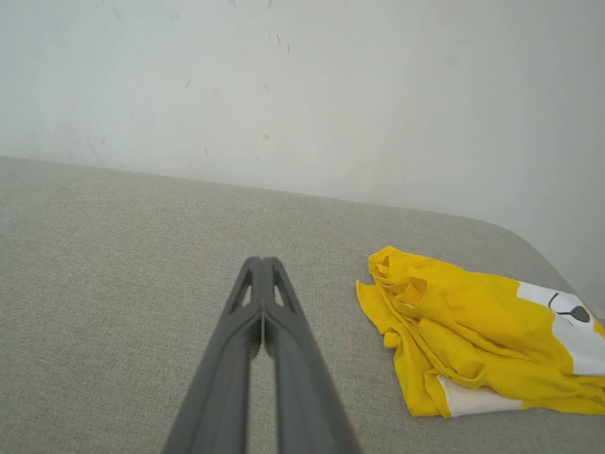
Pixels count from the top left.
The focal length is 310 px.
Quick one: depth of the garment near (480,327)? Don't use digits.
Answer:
Ten inches
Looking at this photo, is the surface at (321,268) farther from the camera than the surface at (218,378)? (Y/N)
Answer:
Y
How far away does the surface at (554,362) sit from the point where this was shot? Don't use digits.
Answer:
Ten inches
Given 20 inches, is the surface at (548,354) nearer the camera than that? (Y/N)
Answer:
Y
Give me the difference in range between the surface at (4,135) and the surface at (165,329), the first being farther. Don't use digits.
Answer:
Fourteen inches
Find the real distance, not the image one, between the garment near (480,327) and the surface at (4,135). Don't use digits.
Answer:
Thirty-seven inches
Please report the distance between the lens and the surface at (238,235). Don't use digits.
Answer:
Fourteen inches
